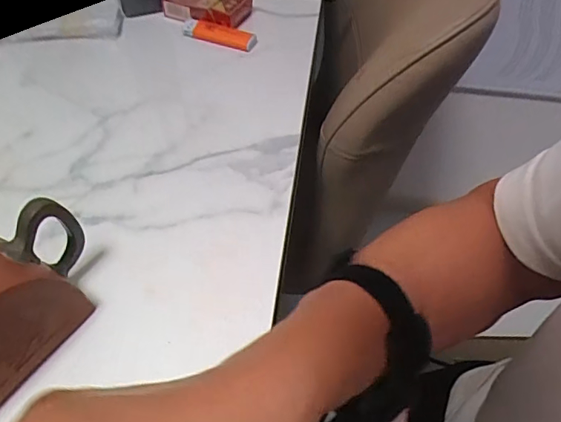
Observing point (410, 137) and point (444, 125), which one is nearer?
point (410, 137)

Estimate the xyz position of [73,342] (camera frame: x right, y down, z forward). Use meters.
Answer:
(-0.133, 0.084, 0.308)

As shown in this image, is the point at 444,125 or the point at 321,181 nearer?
the point at 321,181

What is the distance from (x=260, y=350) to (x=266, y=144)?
0.775ft

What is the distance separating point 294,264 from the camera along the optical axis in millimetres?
612

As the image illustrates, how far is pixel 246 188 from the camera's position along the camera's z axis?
39.7 cm

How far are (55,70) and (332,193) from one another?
0.321 m

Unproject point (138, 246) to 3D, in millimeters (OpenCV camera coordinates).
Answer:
(-106, 26, 358)

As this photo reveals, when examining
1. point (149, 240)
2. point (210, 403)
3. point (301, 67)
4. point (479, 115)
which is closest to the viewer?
point (210, 403)

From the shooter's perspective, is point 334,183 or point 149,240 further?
point 334,183

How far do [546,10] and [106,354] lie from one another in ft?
3.070

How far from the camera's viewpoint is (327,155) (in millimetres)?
510

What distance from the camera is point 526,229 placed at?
10.97 inches

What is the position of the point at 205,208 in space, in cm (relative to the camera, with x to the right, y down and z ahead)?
(-5.8, -0.2, 37.8)

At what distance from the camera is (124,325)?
0.316m

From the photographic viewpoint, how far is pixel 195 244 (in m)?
0.363

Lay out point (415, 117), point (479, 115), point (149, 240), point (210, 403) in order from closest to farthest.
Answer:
point (210, 403) → point (149, 240) → point (415, 117) → point (479, 115)

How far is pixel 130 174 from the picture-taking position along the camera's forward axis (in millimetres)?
405

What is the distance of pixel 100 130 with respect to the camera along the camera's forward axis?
435 mm

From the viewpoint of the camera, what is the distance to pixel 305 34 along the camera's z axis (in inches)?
23.46

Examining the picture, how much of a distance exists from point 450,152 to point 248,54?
760mm

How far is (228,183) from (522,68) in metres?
0.818
